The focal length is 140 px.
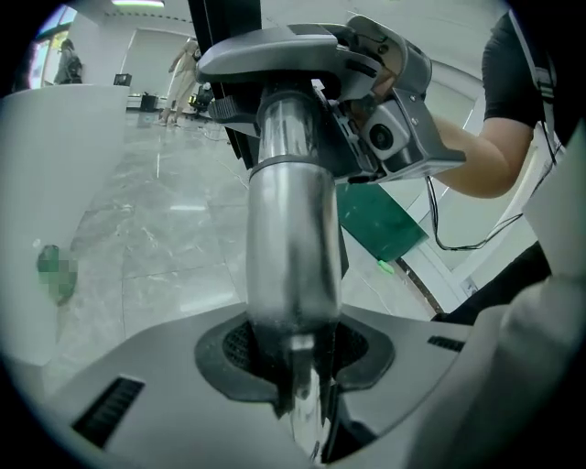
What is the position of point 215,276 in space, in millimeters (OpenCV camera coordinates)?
(-292, 175, 485)

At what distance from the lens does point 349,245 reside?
47.64 inches

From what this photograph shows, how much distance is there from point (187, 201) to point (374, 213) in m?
1.428

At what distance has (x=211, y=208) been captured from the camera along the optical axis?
73.8 centimetres

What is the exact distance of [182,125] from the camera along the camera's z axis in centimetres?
191.3

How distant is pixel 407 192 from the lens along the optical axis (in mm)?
1463

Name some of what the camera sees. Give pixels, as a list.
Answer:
- white wall [55, 183]

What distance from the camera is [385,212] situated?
3.520ft

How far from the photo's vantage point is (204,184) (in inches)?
34.26

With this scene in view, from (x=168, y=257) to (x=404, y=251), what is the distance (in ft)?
5.488

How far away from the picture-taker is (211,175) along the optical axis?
1004mm

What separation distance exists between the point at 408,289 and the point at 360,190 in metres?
1.167

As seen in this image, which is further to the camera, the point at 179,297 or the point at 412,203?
the point at 412,203

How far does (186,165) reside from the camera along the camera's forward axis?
3.087 ft

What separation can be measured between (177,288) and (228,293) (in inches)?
7.23

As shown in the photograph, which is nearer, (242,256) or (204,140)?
(242,256)

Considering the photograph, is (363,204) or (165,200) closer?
(165,200)

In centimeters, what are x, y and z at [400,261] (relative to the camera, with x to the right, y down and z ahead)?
(136.8, 38.1, 145.4)
